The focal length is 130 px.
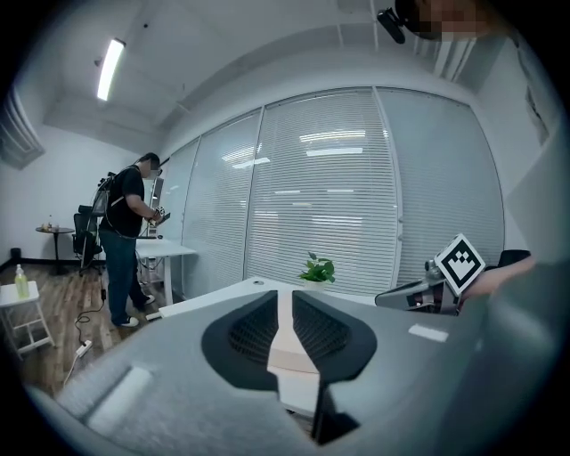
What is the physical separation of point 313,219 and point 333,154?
0.50 meters

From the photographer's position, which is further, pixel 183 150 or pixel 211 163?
pixel 183 150

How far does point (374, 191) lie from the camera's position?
2.482 ft

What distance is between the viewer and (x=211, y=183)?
1.37m

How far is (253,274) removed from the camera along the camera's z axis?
1.05m

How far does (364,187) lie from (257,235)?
85.2cm

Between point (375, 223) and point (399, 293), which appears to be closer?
point (399, 293)

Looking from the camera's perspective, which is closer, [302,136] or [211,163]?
[302,136]

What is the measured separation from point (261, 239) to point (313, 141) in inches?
34.85

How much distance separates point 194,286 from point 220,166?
1.45 meters

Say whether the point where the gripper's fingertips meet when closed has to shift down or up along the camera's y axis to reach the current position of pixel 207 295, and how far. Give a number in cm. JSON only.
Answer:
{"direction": "down", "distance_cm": 25.2}

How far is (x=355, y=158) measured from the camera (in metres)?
0.81

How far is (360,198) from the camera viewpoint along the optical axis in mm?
789

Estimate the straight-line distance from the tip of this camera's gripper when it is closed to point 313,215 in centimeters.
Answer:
82.3

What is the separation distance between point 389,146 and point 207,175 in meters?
1.80

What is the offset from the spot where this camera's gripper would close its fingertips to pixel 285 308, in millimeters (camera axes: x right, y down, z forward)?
(-2, 285, 394)

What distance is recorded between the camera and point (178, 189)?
1.72 m

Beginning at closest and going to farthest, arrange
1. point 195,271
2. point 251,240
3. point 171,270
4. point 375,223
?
point 375,223, point 251,240, point 195,271, point 171,270

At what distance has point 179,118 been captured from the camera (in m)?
2.29

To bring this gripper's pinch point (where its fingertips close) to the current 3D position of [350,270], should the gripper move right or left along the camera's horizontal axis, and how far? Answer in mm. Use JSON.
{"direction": "right", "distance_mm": 410}

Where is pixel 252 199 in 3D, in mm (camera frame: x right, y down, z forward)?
(-267, -227, 1110)

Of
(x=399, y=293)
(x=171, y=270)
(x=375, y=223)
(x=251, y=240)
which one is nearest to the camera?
(x=399, y=293)

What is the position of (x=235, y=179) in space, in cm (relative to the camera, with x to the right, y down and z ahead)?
(-46.6, -45.6, 121.5)

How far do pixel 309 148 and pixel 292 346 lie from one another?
1166 mm

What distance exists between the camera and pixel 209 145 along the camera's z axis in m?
1.50

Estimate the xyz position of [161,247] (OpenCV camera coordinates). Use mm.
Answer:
(-1441, 242, 1254)

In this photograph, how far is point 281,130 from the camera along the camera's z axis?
3.529ft
